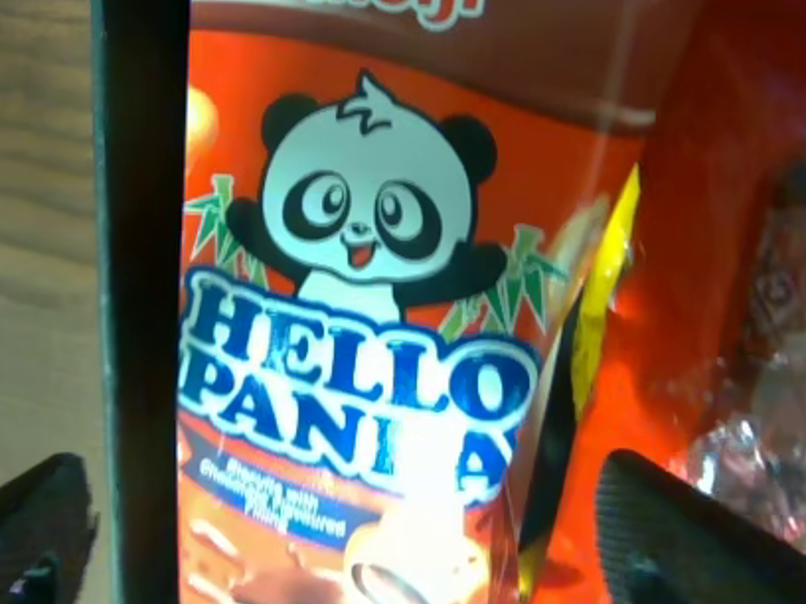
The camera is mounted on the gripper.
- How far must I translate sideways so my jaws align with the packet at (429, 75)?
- right 1.3 cm
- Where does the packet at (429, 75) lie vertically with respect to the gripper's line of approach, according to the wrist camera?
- up 5.9 cm
